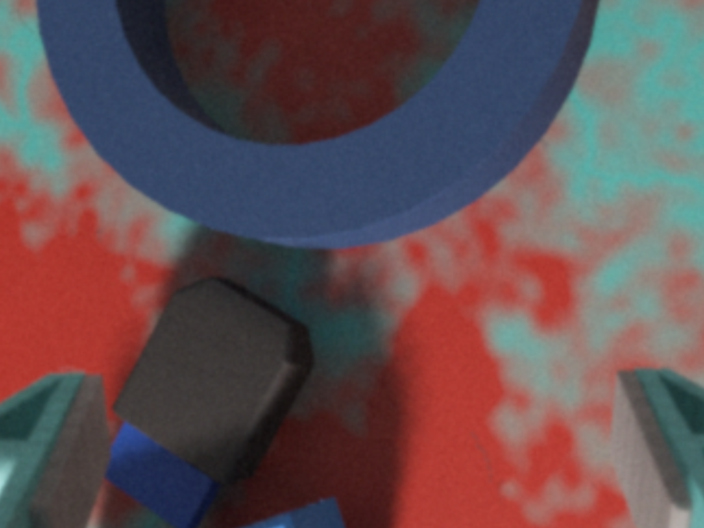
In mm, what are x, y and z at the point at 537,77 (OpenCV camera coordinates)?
(33, -33, 205)

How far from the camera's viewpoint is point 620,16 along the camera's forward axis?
0.225 meters

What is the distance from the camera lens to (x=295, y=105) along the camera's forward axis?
24.3cm

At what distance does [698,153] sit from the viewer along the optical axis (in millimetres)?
219

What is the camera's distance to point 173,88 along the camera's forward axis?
23.8 cm

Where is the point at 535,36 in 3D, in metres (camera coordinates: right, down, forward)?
(0.032, -0.040, 0.205)

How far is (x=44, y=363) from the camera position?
25.5 centimetres

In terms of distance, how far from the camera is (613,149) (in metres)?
0.224

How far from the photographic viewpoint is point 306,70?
243 mm

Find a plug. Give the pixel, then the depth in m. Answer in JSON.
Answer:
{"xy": [205, 398], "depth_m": 0.226}

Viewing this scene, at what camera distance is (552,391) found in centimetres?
22.4
